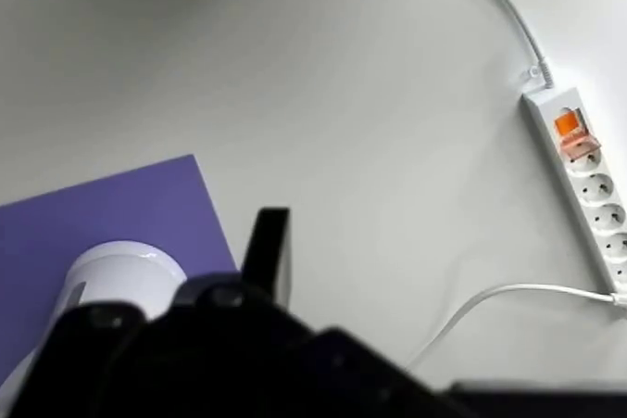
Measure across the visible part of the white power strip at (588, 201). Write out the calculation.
Actual size ≈ 5.2 cm
Edge pixels: (573, 208), (615, 189)
Size in pixels = √((615 − 573)² + (208 − 189)²) = 46 px
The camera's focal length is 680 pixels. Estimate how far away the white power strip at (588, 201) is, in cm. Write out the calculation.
Depth = focal length × actual size / size in pixels = 680 × 5.2 / 46 = 76.9 cm
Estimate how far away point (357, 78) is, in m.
0.709
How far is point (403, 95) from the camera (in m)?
0.723
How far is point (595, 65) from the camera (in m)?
0.735
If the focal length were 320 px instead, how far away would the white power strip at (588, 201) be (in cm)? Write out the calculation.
Depth = focal length × actual size / size in pixels = 320 × 5.2 / 46 = 36.2 cm
